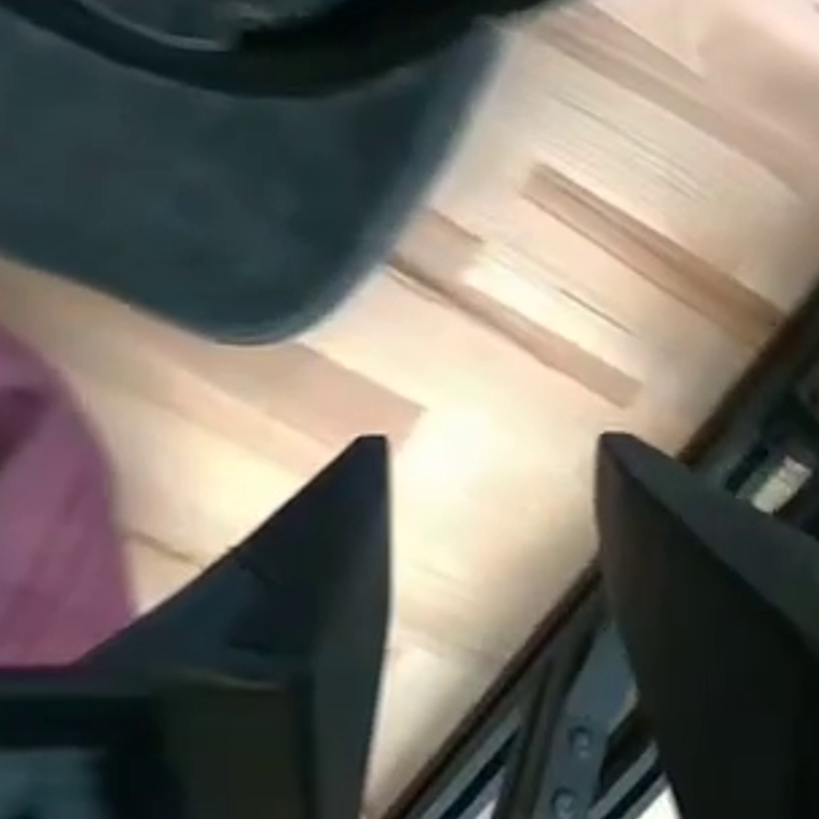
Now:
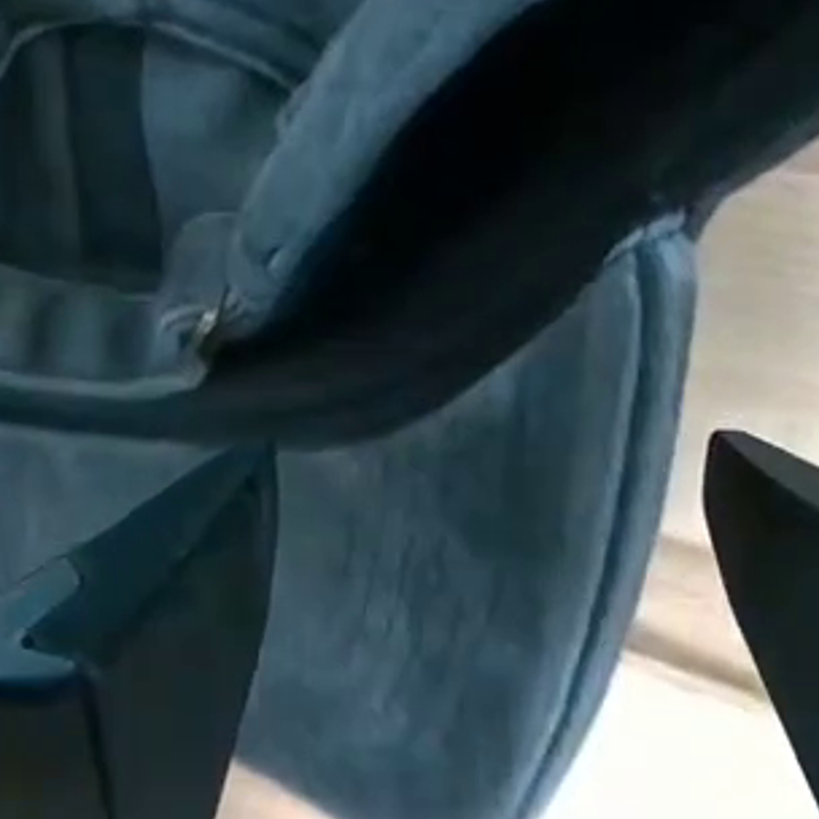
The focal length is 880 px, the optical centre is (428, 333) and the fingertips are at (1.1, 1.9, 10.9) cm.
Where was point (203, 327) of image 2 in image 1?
[244, 19]
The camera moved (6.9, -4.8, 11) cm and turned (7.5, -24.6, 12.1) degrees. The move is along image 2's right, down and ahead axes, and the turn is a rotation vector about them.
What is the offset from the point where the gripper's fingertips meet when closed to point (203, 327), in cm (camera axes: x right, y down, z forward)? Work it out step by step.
In image 1: (244, 19)
Lens distortion: small
With the camera's turn undone = (244, 19) rotated by (-7.5, 24.6, -12.1) degrees = (577, 151)
Parallax in x = 577 − 203 = 374 px
Pixels from centre = 577 − 428 = 149 px
Depth = (focal length × move right − pixels from centre × move ahead) / parallax = (880 × 6.9 − 149 × 11) / 374 = (6072 − 1639) / 374 = 4433 / 374 = 11.9 cm
Right of the camera = (x − centre x) × depth / focal length = (203 − 428) × 11.9 / 880 = -3.0 cm
Down from the camera = (y − centre y) × depth / focal length = (327 − 333) × 11.9 / 880 = -0.1 cm
From the fingertips = (right, down, depth) − fingertips = (-3.0, -0.1, 11.9) − (1.1, 1.9, 10.9) = (-4.1, -2.0, 1.0) cm
Would closing now pinch that exact spot? maybe
